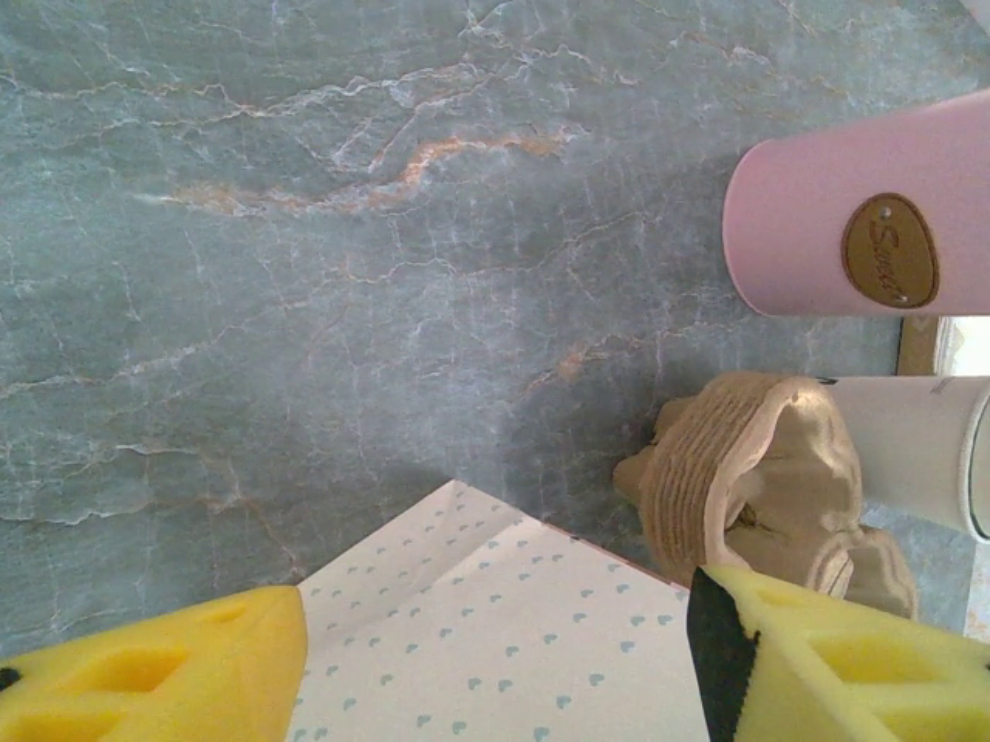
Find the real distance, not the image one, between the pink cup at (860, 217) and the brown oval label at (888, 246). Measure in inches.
0.7 inches

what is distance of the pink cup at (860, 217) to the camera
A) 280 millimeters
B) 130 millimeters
A) 280 millimeters

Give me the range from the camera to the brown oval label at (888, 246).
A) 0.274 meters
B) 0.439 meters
A) 0.274 meters

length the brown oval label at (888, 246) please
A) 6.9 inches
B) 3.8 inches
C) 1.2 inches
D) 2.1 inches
D) 2.1 inches

